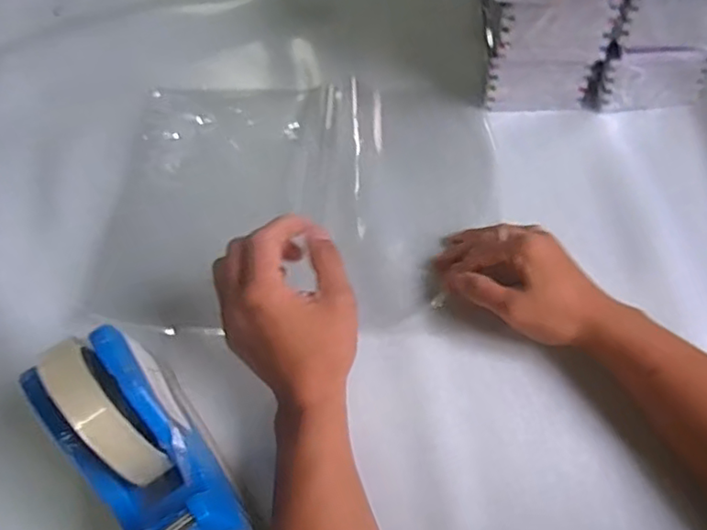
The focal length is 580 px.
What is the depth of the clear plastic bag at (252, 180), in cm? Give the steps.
Edges: (90, 295), (420, 295)
Actual size ≈ 27.7 cm
Size in the image = 420 - 90 = 330 px
Distance from the camera = focal length * actual size / size in the image = 580 * 27.7 / 330 = 48.7 cm
